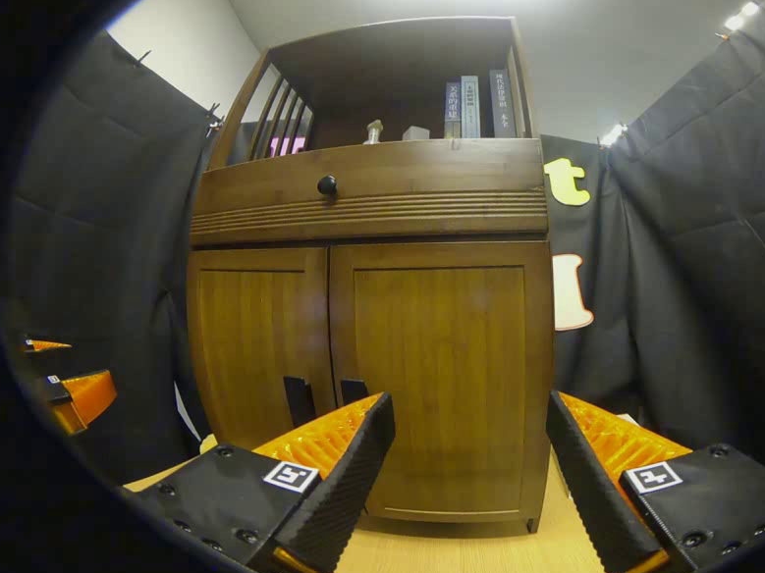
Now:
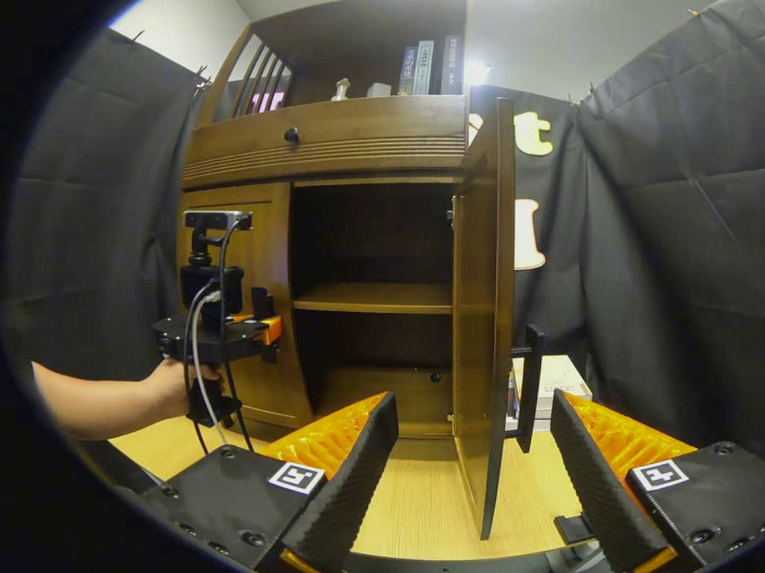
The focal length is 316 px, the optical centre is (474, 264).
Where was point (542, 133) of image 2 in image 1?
[577, 181]
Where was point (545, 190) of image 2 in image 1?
[586, 243]
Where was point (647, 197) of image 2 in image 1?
[697, 242]
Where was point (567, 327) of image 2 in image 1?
[617, 382]
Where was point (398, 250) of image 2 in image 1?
hidden
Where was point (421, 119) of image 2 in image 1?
[489, 168]
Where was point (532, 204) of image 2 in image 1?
[575, 259]
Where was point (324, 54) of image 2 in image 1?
[350, 92]
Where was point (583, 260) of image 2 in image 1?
[631, 313]
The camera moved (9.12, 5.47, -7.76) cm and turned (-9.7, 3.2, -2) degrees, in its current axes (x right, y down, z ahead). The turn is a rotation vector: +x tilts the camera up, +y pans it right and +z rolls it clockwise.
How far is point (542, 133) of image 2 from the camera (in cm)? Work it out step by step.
Match in image 1: (577, 181)
Lens distortion: too large to triangulate
Depth ≈ 137.1 cm
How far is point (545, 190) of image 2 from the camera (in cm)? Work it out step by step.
Match in image 1: (586, 243)
Lens distortion: too large to triangulate
Depth ≈ 132.9 cm
